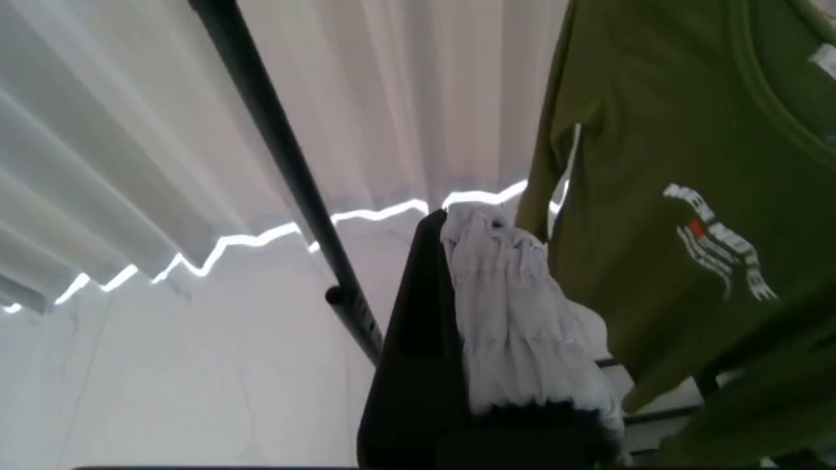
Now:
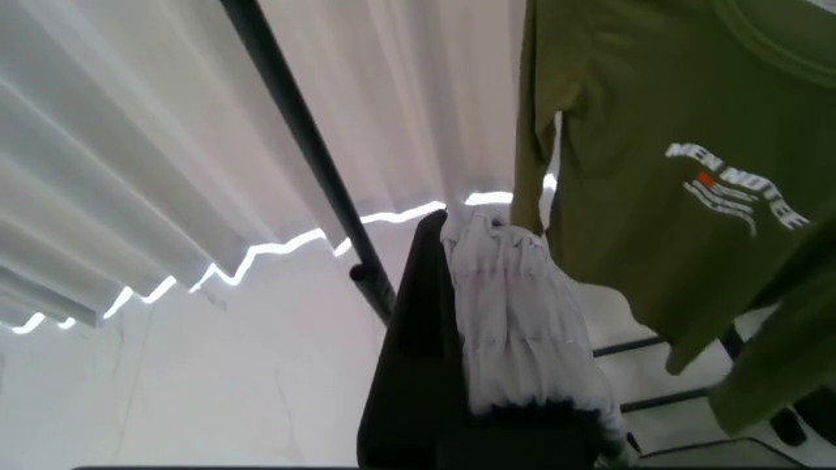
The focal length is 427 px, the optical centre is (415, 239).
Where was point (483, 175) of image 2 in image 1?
[465, 174]
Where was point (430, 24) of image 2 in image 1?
[420, 20]
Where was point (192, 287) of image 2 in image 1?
[156, 278]
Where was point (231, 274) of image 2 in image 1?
[199, 265]
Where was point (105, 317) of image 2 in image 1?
[56, 304]
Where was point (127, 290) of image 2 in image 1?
[83, 277]
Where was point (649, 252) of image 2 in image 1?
[634, 287]
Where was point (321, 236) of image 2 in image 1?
[296, 231]
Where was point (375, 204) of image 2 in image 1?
[354, 201]
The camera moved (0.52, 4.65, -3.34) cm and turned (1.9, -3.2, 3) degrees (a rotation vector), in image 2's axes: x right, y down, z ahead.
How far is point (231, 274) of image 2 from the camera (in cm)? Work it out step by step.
In image 1: (199, 265)
Lens distortion: small
Corrected for the turn = (199, 265) rotated by (-1.9, 3.2, -3) degrees = (230, 289)
Disparity in y = 289 − 274 = 15 px
Pixels from centre = 289 − 239 = 50 px
Depth = (focal length × move down − pixels from centre × move ahead) ÷ disparity = (427 × 4.65 − 50 × (-3.34)) ÷ 15 = (1985.55 − (-167)) ÷ 15 = 2152.55 ÷ 15 = 143.5 cm
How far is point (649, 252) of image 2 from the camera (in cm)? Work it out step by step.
In image 1: (634, 287)
Lens distortion: small
Corrected for the turn = (634, 287) rotated by (-1.9, 3.2, -3) degrees = (669, 291)
Disparity in y = 291 − 252 = 39 px
Pixels from centre = 291 − 239 = 52 px
Depth = (focal length × move down − pixels from centre × move ahead) ÷ disparity = (427 × 4.65 − 52 × (-3.34)) ÷ 39 = (1985.55 − (-173.68)) ÷ 39 = 2159.23 ÷ 39 = 55.4 cm
